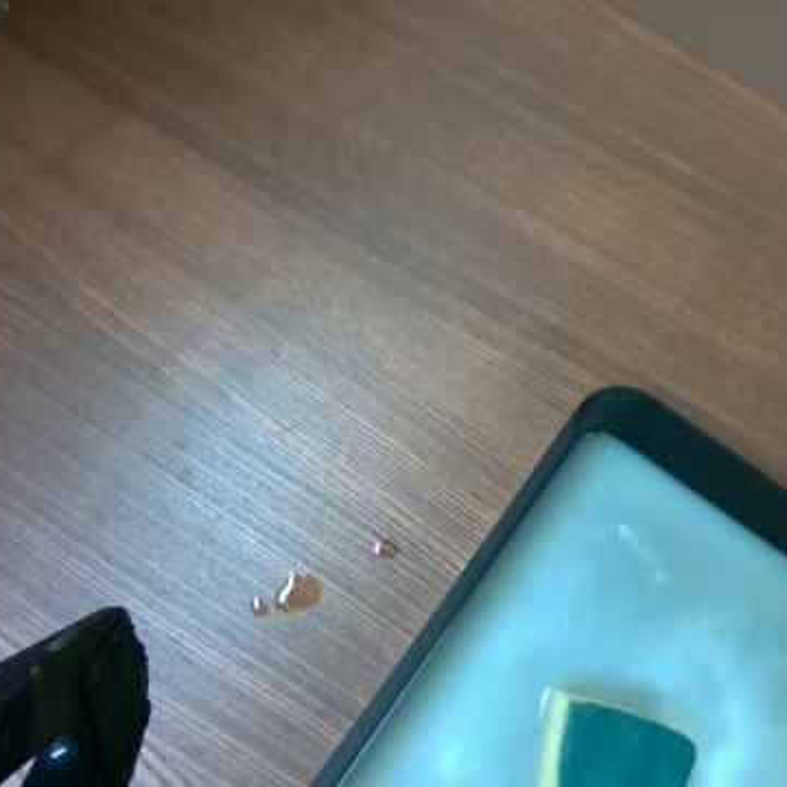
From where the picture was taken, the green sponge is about 269 millimeters away.
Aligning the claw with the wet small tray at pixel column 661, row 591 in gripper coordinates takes 74 millimeters right and 151 millimeters down.
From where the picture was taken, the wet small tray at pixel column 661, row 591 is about 325 millimeters away.
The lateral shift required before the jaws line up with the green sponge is 42 millimeters right.
